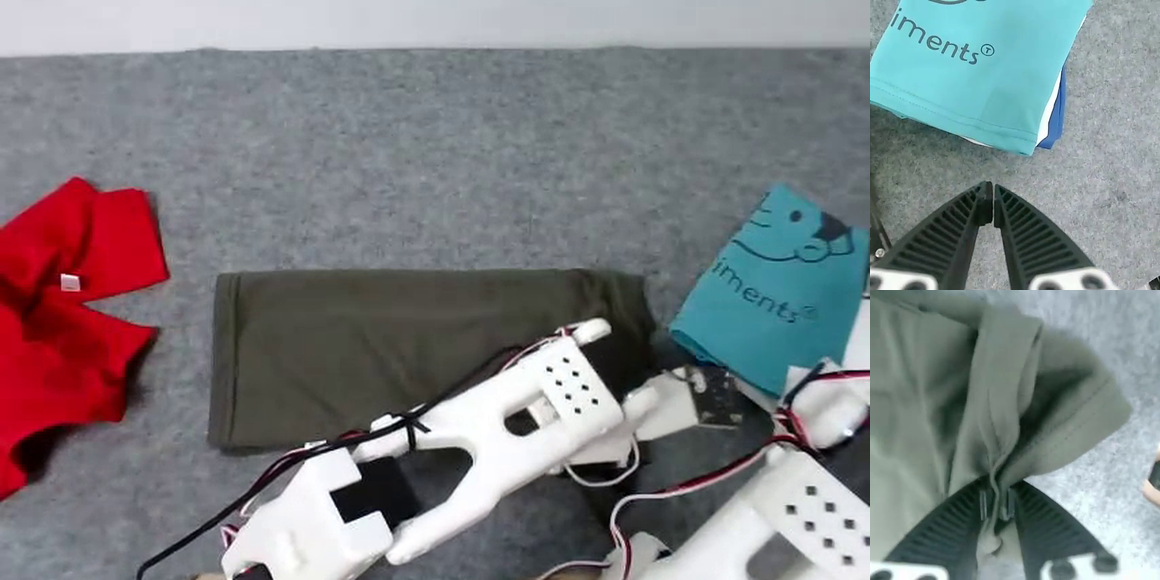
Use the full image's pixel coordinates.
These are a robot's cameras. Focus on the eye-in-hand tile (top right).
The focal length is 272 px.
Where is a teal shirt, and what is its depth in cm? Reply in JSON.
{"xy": [982, 67], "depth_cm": 22.7}
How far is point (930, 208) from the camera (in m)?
0.255
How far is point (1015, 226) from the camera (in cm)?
10.4
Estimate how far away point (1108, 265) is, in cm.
30.1
